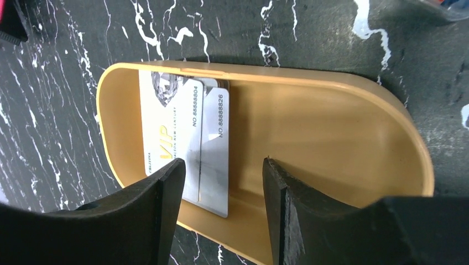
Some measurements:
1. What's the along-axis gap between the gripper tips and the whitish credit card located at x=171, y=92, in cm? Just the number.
2.9
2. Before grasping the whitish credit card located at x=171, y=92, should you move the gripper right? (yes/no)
no
